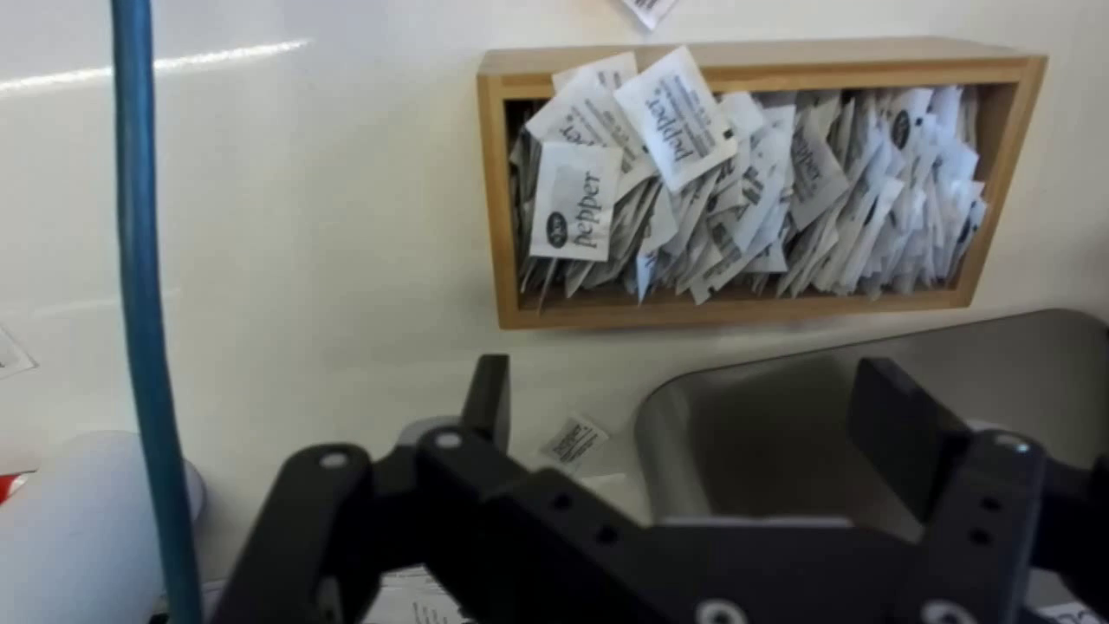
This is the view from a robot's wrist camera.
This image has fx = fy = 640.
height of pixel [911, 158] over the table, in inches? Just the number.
2.4

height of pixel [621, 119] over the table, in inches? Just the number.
2.6

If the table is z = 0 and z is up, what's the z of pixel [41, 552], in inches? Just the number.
3.1

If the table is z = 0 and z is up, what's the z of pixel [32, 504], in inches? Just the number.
2.1

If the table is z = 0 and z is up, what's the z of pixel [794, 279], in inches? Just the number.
2.4

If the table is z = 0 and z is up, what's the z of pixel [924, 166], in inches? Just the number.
2.6

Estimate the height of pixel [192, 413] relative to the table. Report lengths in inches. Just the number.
0.0

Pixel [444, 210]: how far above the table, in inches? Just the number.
0.0

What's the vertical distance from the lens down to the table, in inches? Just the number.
10.5

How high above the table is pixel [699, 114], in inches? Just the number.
2.5

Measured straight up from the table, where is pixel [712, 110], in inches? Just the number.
2.5

